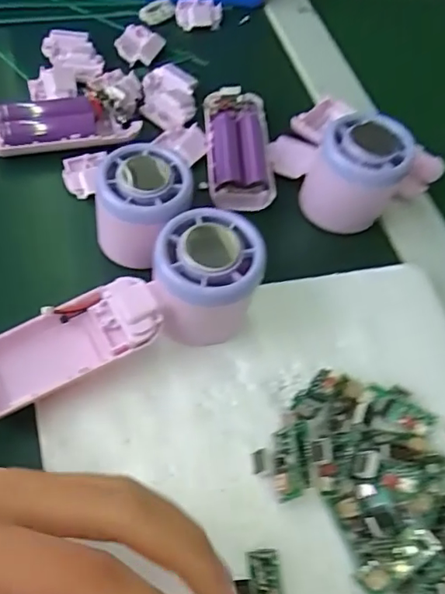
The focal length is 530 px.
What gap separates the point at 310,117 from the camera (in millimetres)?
431

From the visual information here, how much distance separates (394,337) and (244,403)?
10.1cm

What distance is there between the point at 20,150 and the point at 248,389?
23.1 cm

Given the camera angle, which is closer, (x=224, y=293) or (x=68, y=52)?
(x=224, y=293)

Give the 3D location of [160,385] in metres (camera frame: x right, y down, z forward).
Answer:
(-0.035, 0.050, 0.289)

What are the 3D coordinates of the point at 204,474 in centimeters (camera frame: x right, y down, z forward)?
(-1.0, 9.2, 26.6)

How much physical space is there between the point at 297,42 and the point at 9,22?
262 millimetres

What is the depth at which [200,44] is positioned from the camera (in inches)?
18.97

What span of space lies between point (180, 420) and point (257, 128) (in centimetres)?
22.6

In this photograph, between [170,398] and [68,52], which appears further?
[68,52]

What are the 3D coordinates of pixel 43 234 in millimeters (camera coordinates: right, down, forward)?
(-142, -47, 408)

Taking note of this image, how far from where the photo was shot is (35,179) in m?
0.39

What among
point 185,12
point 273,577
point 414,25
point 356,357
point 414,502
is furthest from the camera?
point 414,25

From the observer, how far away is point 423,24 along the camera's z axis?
26.92 inches

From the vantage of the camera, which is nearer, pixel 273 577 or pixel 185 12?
pixel 273 577

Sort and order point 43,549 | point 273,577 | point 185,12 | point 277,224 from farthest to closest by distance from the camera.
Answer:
point 185,12, point 277,224, point 273,577, point 43,549

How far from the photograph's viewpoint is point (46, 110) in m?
0.38

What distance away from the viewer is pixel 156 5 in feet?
1.60

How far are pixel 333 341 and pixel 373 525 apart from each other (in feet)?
0.34

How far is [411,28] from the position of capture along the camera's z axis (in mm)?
686

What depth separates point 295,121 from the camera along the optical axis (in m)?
0.42

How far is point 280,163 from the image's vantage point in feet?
1.34

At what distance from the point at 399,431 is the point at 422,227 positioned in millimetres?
150
